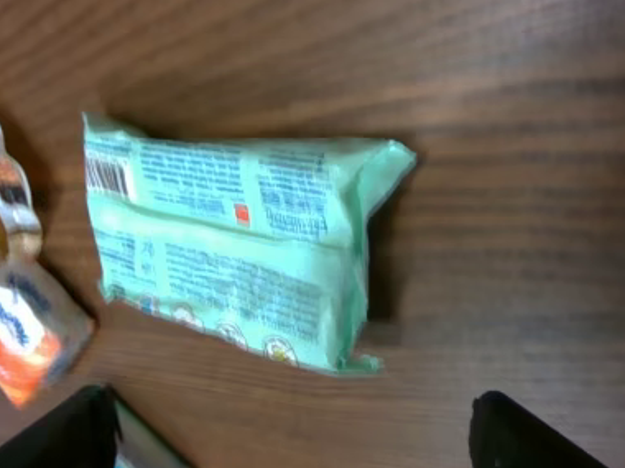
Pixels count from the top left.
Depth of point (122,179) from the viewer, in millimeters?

It's roughly 181 millimeters from the lens.

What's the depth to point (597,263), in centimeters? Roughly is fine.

It's 14 centimeters away.

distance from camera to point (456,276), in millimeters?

Somewhere near 163 millimeters.

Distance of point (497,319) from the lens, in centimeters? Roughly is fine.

The depth is 16 centimeters.

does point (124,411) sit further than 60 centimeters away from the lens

Nope.

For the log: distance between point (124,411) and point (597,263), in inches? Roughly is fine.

My estimate is 9 inches.

